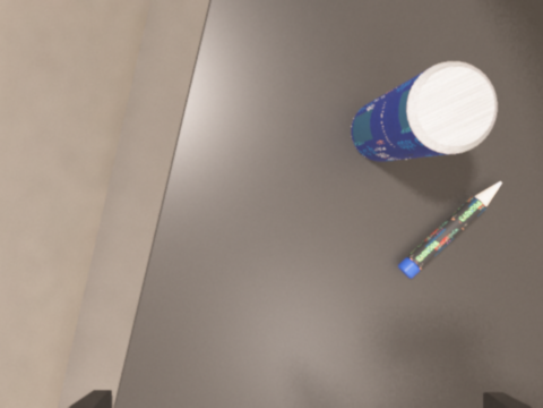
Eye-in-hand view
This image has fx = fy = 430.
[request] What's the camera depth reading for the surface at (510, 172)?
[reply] Roughly 0.397 metres.
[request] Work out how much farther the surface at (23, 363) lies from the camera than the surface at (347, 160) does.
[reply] Roughly 0.361 metres.
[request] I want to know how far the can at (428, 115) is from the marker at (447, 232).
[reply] Roughly 0.162 metres.
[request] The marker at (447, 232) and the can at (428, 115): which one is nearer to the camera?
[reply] The can.
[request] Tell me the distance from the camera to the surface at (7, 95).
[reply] Roughly 0.503 metres.
